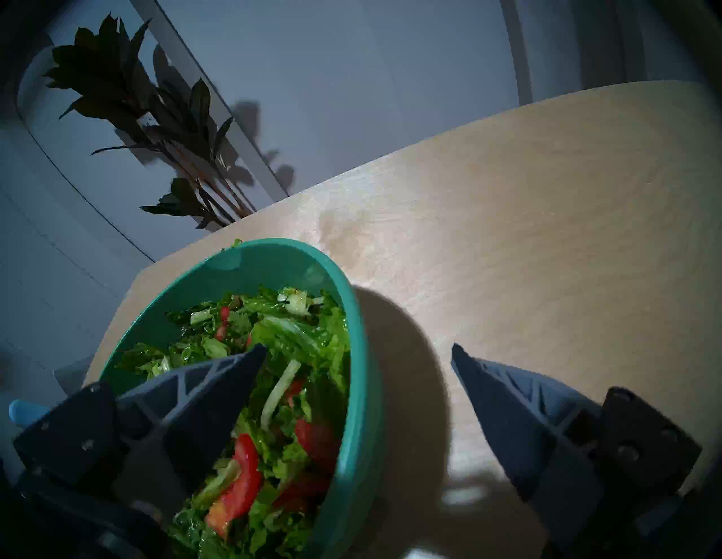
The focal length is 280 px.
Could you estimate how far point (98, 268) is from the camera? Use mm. roughly 1830 mm
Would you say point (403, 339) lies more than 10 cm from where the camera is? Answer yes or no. yes
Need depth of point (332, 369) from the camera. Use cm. roughly 13.1 cm
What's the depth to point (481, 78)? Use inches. roughly 42.7 in
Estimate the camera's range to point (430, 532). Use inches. roughly 4.6 in
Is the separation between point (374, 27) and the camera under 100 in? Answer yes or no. yes
